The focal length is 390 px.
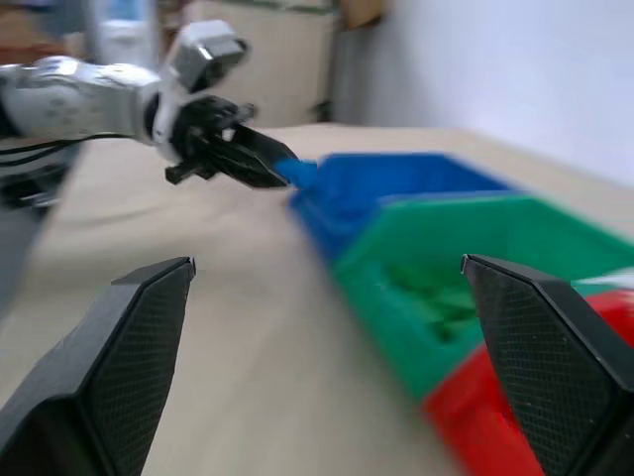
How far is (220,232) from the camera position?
378mm

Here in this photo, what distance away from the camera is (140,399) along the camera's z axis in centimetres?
6.9

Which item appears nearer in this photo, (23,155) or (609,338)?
(609,338)

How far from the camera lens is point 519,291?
0.254 ft

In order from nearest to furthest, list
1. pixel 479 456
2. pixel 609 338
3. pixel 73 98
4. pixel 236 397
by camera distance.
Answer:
1. pixel 609 338
2. pixel 479 456
3. pixel 236 397
4. pixel 73 98

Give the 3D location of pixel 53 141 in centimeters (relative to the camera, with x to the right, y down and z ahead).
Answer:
(-22.6, -8.3, 34.1)

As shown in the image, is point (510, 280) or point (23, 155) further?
point (23, 155)

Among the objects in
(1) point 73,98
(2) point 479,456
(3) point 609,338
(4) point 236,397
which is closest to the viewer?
(3) point 609,338

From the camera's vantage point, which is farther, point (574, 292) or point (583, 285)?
point (583, 285)

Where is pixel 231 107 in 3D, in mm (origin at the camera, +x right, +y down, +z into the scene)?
(-67, -108, 329)

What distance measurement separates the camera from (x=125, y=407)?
6.4 centimetres

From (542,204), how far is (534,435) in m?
0.278

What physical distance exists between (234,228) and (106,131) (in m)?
0.141

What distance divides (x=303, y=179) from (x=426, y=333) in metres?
0.171

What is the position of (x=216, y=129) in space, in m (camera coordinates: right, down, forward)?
(-0.078, -0.087, 0.320)

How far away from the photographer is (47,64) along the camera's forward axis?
318mm

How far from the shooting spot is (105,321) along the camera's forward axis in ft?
0.215

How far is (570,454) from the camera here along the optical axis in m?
0.063

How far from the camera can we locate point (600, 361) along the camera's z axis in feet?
0.190

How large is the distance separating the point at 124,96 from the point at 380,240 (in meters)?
0.240

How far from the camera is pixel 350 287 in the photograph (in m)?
0.261

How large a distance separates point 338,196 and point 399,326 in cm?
18.5
